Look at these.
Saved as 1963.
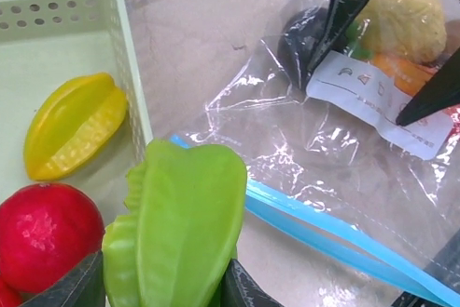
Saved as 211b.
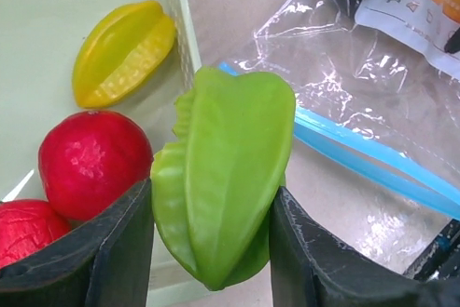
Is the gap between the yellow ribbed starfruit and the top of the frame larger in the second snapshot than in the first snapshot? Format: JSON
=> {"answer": "no"}
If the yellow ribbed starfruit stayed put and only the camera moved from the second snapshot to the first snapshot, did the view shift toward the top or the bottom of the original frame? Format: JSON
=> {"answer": "the top"}
